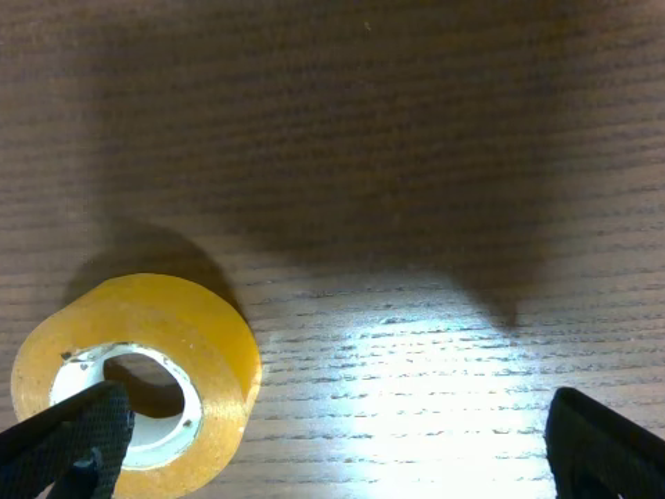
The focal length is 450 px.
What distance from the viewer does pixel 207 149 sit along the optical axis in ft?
0.345

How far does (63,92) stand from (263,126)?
0.158ft

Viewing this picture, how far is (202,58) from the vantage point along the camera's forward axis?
0.328ft

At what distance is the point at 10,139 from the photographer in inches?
4.28

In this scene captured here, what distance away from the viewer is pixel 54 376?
0.336 feet

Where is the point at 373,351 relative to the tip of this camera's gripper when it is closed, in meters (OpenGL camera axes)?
(0.011, 0.008, -0.021)

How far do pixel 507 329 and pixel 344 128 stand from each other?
63 millimetres

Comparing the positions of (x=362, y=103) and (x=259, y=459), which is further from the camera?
(x=259, y=459)

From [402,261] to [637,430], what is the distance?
5.6cm

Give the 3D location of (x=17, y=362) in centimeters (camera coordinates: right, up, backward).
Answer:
(-7.3, -2.6, -10.4)

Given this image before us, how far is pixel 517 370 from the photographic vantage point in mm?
114

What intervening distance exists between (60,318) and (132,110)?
5.0 centimetres

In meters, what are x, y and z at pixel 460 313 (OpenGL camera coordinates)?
(0.032, -0.016, -0.111)

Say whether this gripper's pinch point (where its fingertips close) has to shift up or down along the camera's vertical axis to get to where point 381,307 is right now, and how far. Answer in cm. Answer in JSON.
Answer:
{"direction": "up", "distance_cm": 2.0}

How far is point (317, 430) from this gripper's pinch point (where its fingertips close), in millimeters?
33

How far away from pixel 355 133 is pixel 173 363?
0.066m

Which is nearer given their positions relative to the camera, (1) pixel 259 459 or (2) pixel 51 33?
(2) pixel 51 33

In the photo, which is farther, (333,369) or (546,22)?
(333,369)

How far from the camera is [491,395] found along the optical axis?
117 millimetres

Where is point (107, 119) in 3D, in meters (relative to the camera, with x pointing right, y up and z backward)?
(-0.053, 0.030, -0.105)

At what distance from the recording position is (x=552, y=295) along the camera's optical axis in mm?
108

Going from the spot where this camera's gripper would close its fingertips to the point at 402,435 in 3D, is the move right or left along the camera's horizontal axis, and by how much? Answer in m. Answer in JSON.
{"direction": "right", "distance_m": 0.020}

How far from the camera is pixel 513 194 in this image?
102 mm

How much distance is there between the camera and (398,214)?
0.106 m
